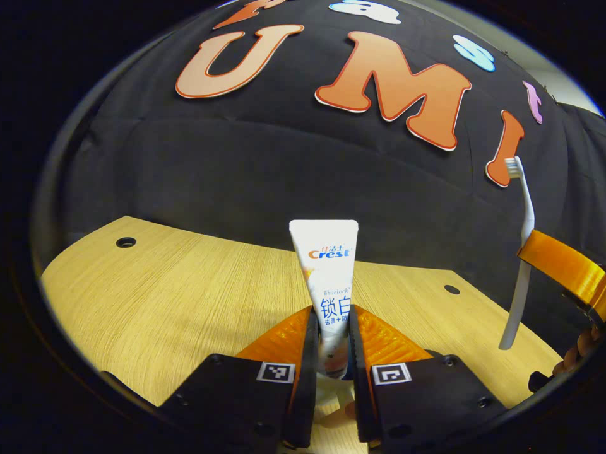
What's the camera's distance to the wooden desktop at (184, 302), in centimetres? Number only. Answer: 25.8
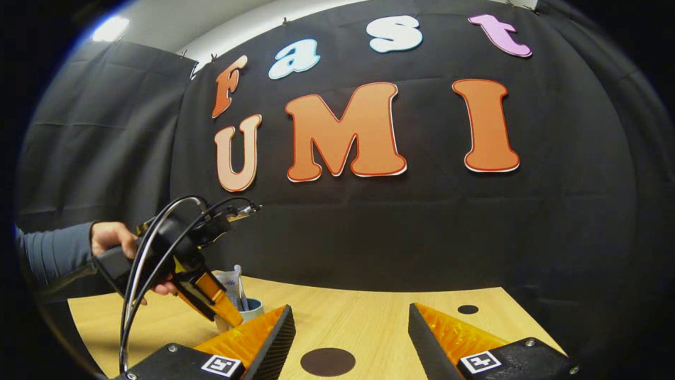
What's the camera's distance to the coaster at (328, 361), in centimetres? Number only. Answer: 26.5
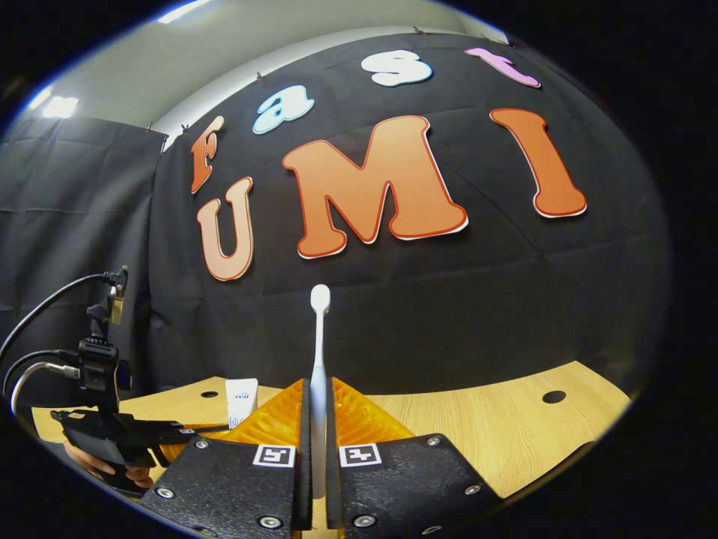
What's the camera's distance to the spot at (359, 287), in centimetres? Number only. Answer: 50.1
